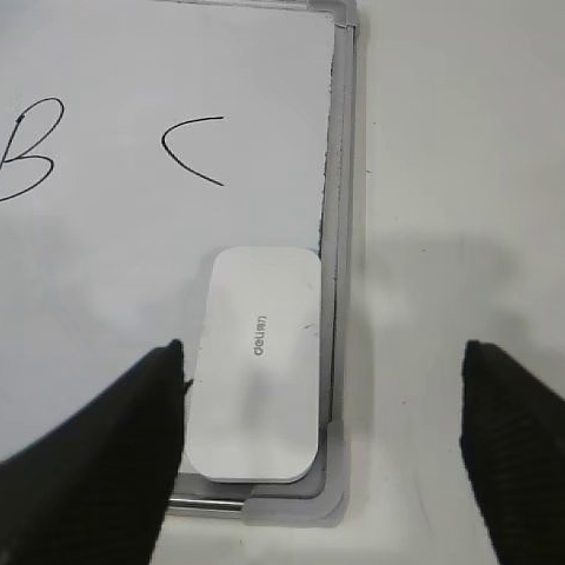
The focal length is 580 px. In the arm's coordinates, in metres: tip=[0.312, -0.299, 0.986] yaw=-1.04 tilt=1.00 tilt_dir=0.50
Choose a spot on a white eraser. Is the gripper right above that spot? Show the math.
White eraser: pixel (258, 359)
Going straight down, the gripper lands at: (297, 516)
Gap right in the image: about -0.019 m
Gap up in the image: about 0.064 m
Image right, in the arm's axes = (cos(yaw), sin(yaw)) = (cos(-1.04), sin(-1.04)) = (0.506, -0.862)
Image up, in the arm's axes = (-sin(yaw), cos(yaw)) = (0.862, 0.506)
Move = gap right * image right + gap up * image up = -0.019 * (0.506, -0.862) + 0.064 * (0.862, 0.506) = (0.046, 0.049) m
Target = tip + move = (0.312, -0.299) + (0.046, 0.049) = (0.358, -0.250) m
Distance to move = sqrt(0.046^2 + 0.049^2) = 0.067 m
Lined up (within 0.02 m)? 0.067 >= 0.02, so no
